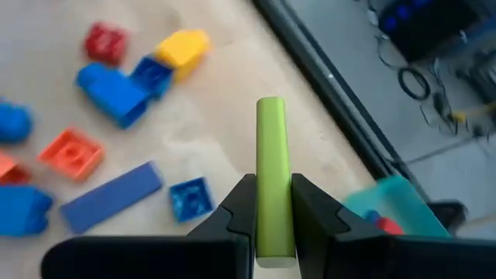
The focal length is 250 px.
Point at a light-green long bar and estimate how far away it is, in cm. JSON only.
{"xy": [270, 147], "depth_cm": 10.7}
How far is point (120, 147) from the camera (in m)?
0.231
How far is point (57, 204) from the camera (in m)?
0.199
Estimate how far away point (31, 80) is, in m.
0.222
